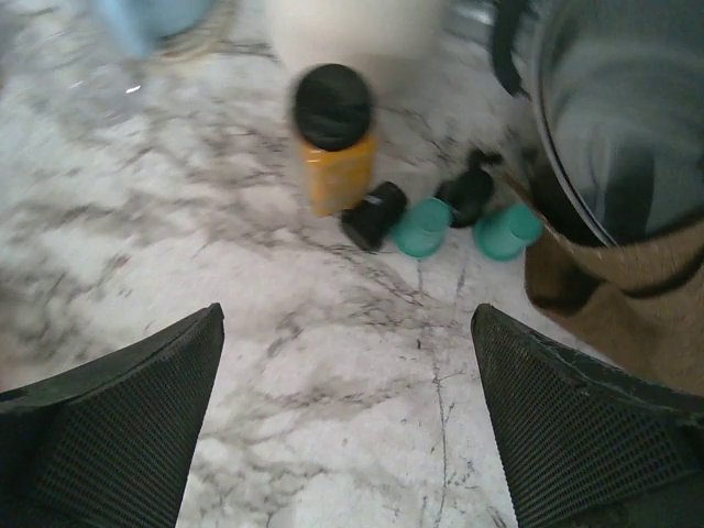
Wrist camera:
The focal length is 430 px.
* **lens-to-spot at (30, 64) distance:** 32.5 centimeters
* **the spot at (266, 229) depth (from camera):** 30.5 centimeters
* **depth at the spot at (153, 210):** 30.4 centimeters
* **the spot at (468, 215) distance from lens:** 28.1 centimeters
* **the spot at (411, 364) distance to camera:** 28.9 centimeters
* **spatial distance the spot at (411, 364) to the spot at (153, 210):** 21.0 centimeters
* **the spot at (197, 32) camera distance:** 33.2 centimeters
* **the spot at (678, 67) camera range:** 30.5 centimeters
